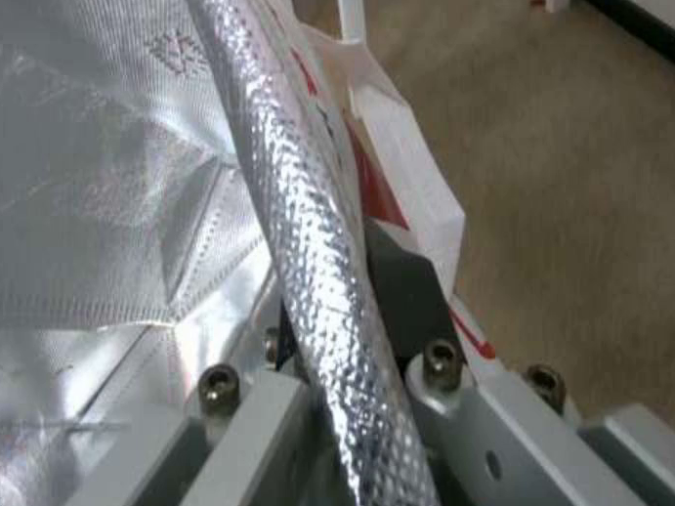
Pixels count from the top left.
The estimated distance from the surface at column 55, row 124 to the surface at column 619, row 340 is seven hundred seventy millimetres.
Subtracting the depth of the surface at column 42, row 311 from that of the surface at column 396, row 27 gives one thousand fifty-six millimetres.
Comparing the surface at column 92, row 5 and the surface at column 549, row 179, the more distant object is the surface at column 549, row 179.
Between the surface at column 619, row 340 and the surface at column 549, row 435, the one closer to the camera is the surface at column 549, row 435.
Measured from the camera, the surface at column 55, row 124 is two hundred seven millimetres away.
